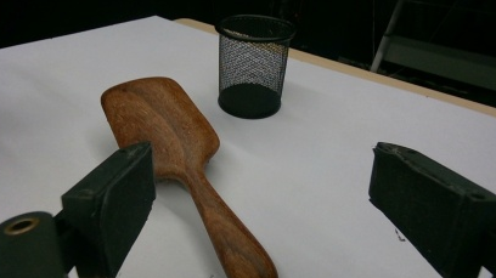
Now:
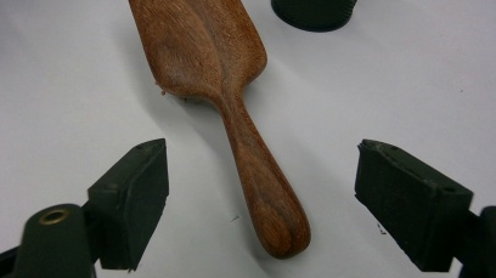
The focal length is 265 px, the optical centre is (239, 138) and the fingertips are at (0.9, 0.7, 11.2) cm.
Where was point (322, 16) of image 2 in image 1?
[259, 106]
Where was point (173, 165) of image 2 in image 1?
[148, 240]
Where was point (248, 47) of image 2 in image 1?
[203, 134]
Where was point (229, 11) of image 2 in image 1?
[185, 111]
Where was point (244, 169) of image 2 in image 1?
[212, 226]
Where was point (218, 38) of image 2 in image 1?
[178, 129]
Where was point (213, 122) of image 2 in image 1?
[181, 197]
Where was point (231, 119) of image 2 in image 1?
[196, 189]
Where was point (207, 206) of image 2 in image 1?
[182, 271]
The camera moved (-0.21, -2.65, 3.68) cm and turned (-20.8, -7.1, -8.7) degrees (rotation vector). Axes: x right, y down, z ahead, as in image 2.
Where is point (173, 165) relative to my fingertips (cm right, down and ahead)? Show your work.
Match in image 1: (148, 240)
Lens distortion: small
With the camera's turn undone = (148, 240) rotated by (20.8, 7.1, 8.7) degrees = (182, 127)
Shift in y = 127 - 165 = -38 px
Pixels from centre = 127 - 138 = -11 px
Depth = (focal length * move down - pixels from centre * move ahead) / shift = (265 * (-2.65) - (-11) * 3.68) / (-38) = (-702.25 - (-40.48)) / (-38) = -661.77 / (-38) = 17.4 cm
Right of the camera = (x - centre x) * depth / focal length = (173 - 239) * 17.4 / 265 = -4.3 cm
Down from the camera = (y - centre y) * depth / focal length = (165 - 138) * 17.4 / 265 = 1.8 cm
Offset = (right, down, depth) - fingertips = (-4.3, 1.8, 17.4) - (0.9, 0.7, 11.2) = (-5.2, 1.1, 6.2) cm
Between the fingers? no
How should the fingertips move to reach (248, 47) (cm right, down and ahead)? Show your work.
Match in image 1: (203, 134)
Lens distortion: small
With the camera's turn undone = (203, 134) rotated by (20.8, 7.1, 8.7) degrees = (244, 30)
Shift in y = 30 - 47 = -17 px
Pixels from centre = 30 - 138 = -108 px
Depth = (focal length * move down - pixels from centre * move ahead) / shift = (265 * (-2.65) - (-108) * 3.68) / (-17) = (-702.25 - (-397.44)) / (-17) = -304.81 / (-17) = 17.9 cm
Right of the camera = (x - centre x) * depth / focal length = (248 - 239) * 17.9 / 265 = 0.6 cm
Down from the camera = (y - centre y) * depth / focal length = (47 - 138) * 17.9 / 265 = -6.1 cm
Offset = (right, down, depth) - fingertips = (0.6, -6.1, 17.9) - (0.9, 0.7, 11.2) = (-0.3, -6.8, 6.7) cm
Between the fingers? no
